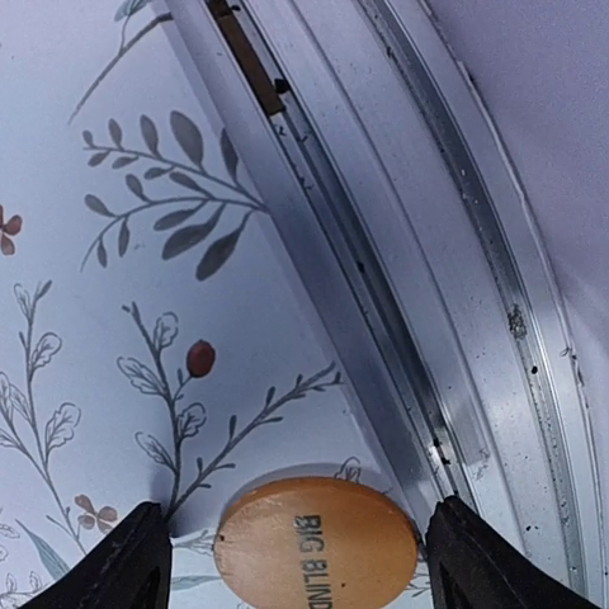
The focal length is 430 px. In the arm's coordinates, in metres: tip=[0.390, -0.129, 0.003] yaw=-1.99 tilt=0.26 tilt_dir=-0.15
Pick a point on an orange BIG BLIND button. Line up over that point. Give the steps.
Orange BIG BLIND button: pixel (301, 542)
Where the gripper would land: (299, 523)
Gap right in the picture ≈ 0.000 m
Gap up in the picture ≈ -0.001 m
Picture right, in the arm's axes = (cos(yaw), sin(yaw)) = (cos(-1.99), sin(-1.99)) = (-0.407, -0.913)
Picture up, in the arm's axes = (-sin(yaw), cos(yaw)) = (0.913, -0.407)
Move = gap right · picture right + gap up · picture up = 0.000 · (-0.407, -0.913) + (-0.001) · (0.913, -0.407) = (-0.001, 0.000) m
Goal = tip + move = (0.390, -0.129) + (-0.001, 0.000) = (0.389, -0.129) m
Length of the move = √((-0.001)² + 0.000²) = 0.001 m
Lined up already (within 0.02 m)? 0.001 < 0.02, so yes
